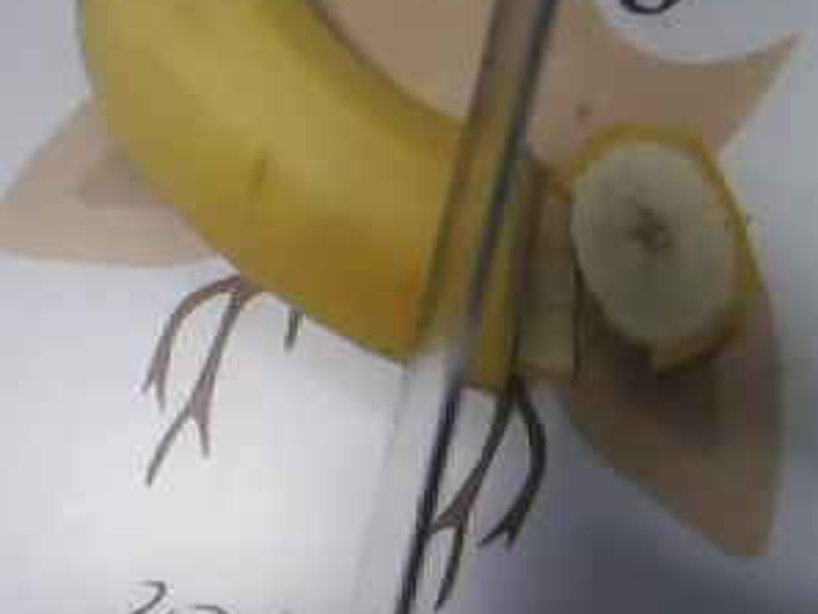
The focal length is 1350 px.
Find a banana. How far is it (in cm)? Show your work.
Position in the image: (656, 229)
Edges: (604, 132), (712, 348)
Size in pixels = √((712 − 604)² + (348 − 132)²) = 241 px
True size ≈ 3.7 cm
Distance = focal length × true size / size in pixels = 1350 × 3.7 / 241 = 20.7 cm
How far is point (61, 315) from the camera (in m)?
0.213
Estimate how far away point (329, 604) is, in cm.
20.9
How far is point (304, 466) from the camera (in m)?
0.209
